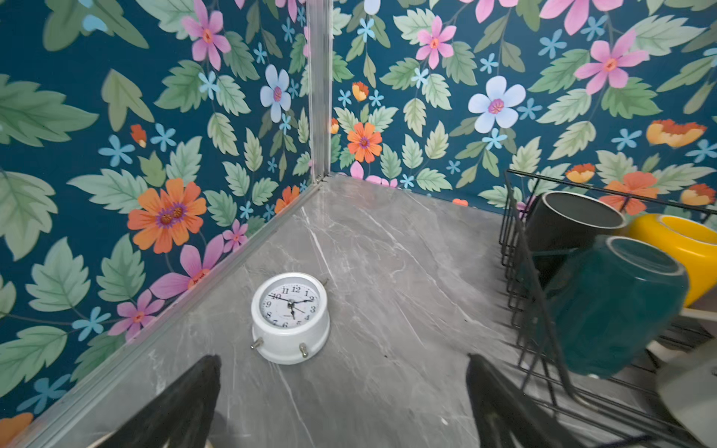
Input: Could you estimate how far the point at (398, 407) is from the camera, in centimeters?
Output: approx. 23.8 cm
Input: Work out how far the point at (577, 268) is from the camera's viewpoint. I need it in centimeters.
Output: approx. 22.5 cm
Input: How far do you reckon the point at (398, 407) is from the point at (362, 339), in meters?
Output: approx. 0.072 m
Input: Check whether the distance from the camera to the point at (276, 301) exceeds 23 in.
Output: no
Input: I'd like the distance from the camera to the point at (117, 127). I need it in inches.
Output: approx. 10.3 in
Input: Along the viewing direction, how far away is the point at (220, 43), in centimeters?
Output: approx. 34.4 cm
